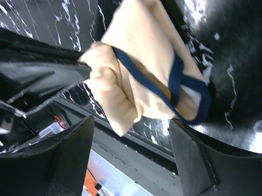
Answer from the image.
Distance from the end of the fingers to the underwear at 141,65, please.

54 mm

